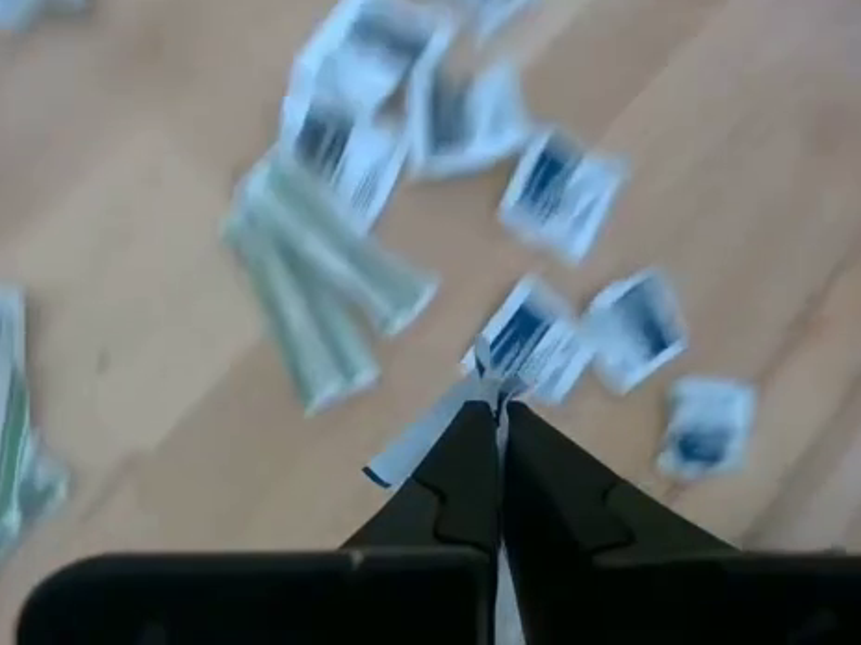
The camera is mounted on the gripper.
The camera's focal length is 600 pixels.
[request] I'm wondering whether the small white packet @ column 565, row 188 is less wide than 0.02 m. Format: JSON
[reply] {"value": false}
